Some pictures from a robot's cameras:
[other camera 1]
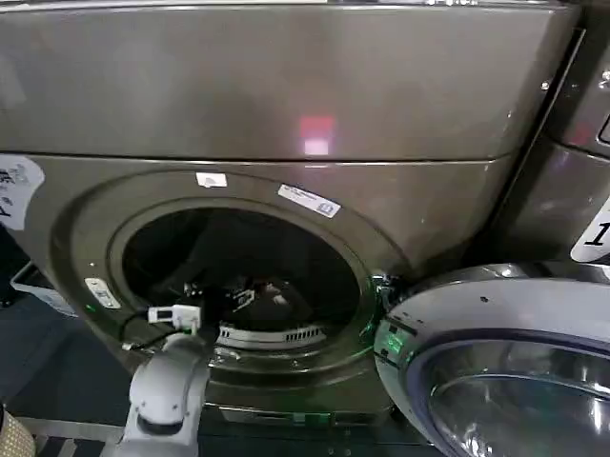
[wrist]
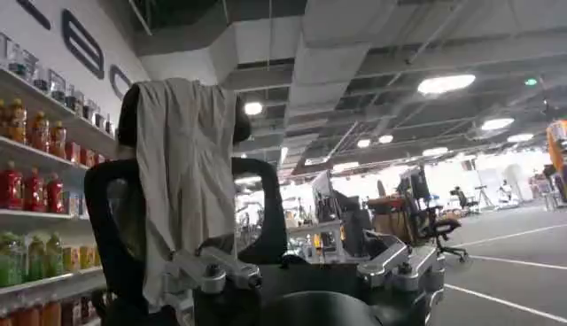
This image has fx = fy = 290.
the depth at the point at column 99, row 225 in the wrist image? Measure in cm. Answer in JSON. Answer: {"estimate_cm": 35.1}
